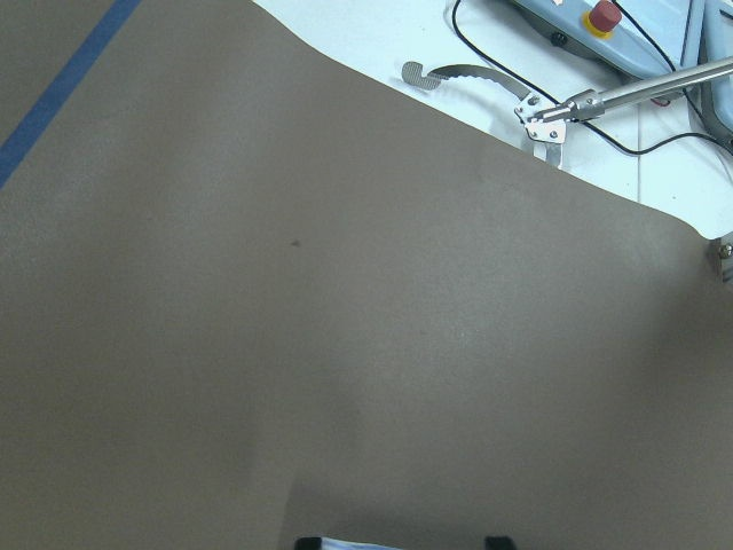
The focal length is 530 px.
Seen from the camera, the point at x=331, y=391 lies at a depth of 22 cm.
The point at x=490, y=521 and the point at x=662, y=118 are 51 cm apart.
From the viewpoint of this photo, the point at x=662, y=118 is 57 cm away.
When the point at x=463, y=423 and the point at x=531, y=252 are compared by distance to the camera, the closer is the point at x=463, y=423.
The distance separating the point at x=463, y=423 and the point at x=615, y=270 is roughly 14 cm.
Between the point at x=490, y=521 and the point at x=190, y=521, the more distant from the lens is the point at x=490, y=521.
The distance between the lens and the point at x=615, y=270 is 30 cm.
